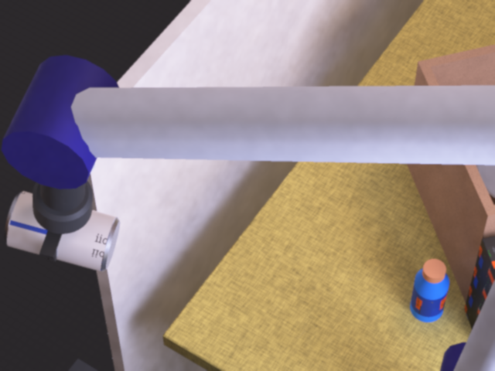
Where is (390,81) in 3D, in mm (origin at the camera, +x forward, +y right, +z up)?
(2122, 220, 160)

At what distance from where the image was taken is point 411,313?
1.889 meters

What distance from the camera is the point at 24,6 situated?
3093 millimetres

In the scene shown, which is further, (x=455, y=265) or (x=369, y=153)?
(x=455, y=265)

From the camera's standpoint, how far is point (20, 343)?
102.64 inches

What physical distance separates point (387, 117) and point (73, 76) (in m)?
0.338

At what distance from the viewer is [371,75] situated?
2.130 metres

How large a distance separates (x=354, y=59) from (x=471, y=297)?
589 mm

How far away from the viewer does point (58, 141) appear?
133.1 cm

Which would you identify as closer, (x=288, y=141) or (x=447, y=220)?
(x=288, y=141)

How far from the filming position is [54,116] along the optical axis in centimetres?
134.1

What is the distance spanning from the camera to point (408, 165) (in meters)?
2.024

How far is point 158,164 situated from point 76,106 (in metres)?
0.432

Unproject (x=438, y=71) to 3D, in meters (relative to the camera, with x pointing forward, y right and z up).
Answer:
(1.868, 0.259, 0.155)

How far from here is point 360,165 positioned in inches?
80.00

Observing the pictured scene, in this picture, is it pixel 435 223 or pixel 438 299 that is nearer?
pixel 438 299

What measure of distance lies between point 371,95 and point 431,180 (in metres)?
0.710

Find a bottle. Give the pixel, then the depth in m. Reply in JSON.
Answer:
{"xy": [429, 291], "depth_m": 1.820}
